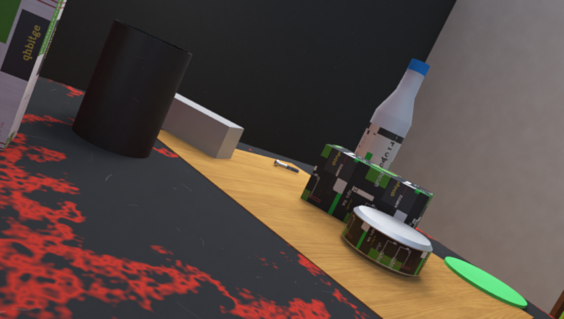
Comparing the coaster located at [485, 282] with the mug located at [130, 91], the nearer to the camera is the mug.
As for pixel [169, 308] and the can located at [386, 242], the farther away is the can located at [386, 242].
The z-distance from the camera to the block located at [202, 128] is 56.4 cm.
The distance from the camera to pixel [192, 252] comes out to 29.3 cm.
Measured from the camera, pixel [110, 115] is 40.2 cm away.
Ranking pixel [304, 177] and pixel [58, 6] by depth, the farther comes out as pixel [304, 177].
The actual distance between the mug located at [130, 91] and the block located at [202, 128] is close to 16.9 cm.
Between pixel [410, 196] and pixel [408, 248], the object deeper in the scene is pixel [410, 196].
